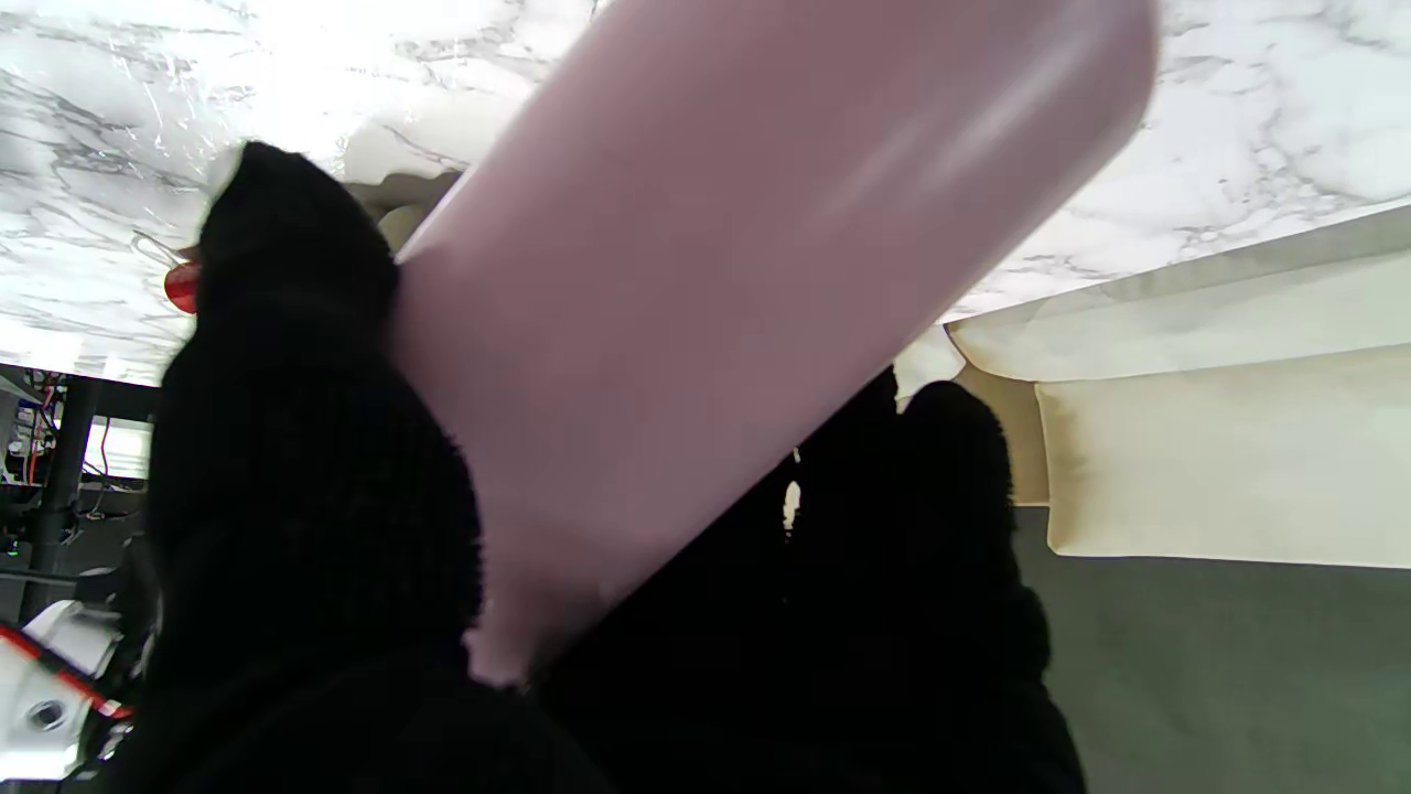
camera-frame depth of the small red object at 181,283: 37.2 centimetres
